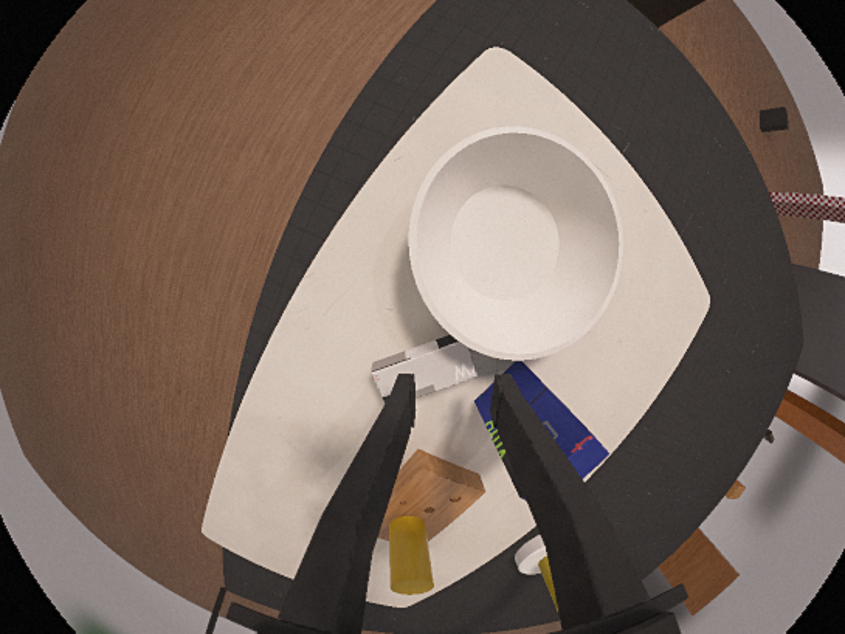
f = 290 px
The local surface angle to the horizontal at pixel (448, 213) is 50 degrees.
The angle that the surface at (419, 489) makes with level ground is 0 degrees.
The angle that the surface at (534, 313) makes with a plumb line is 37 degrees.
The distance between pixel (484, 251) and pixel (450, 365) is 7.2cm.
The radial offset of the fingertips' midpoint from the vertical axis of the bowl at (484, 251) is 8.6cm.
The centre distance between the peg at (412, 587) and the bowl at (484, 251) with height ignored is 23.4cm.
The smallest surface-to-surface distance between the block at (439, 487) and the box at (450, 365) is 5.3cm.
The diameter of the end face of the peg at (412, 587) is 3.1cm.
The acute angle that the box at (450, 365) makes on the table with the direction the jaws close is 19 degrees.
